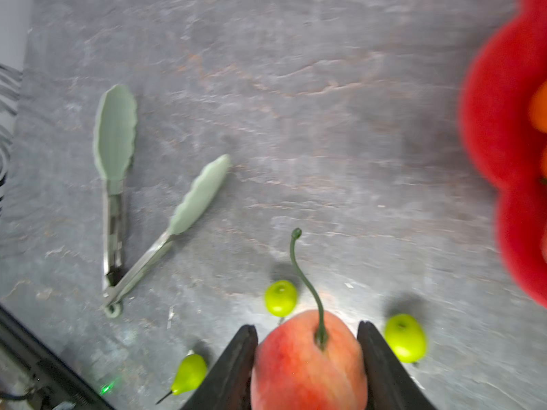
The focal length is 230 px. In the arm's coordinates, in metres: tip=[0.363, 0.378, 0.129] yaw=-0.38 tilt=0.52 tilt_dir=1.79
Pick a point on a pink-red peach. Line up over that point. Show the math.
Pink-red peach: pixel (305, 369)
Spot straight below the gripper: (303, 335)
Error right in the image ~ 0.009 m
Error up in the image ~ 0.005 m (as if seen from straight overhead; perspective puts the point's pixel below the landing spot)
Image right, in the arm's axes = (cos(yaw), sin(yaw)) = (cos(-0.38), sin(-0.38)) = (0.929, -0.371)
Image up, in the arm's axes = (-sin(yaw), cos(yaw)) = (0.371, 0.929)
Move = error right * image right + error up * image up = 0.009 * (0.929, -0.371) + 0.005 * (0.371, 0.929) = (0.010, 0.001) m
Target = tip + move = (0.363, 0.378) + (0.010, 0.001) = (0.373, 0.379) m
Length of the move = sqrt(0.010**2 + 0.001**2) = 0.010 m
Already lined up (within 0.02 m)? 0.010 < 0.02, so yes
